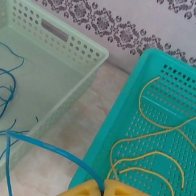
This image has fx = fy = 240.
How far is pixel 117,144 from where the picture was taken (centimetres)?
42.9 centimetres

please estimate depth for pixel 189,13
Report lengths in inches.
17.6 inches

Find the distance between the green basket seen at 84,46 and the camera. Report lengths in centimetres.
47.2 centimetres

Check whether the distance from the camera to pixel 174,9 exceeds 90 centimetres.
No

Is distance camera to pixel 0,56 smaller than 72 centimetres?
Yes

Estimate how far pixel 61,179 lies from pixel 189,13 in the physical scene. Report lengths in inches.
14.7 inches

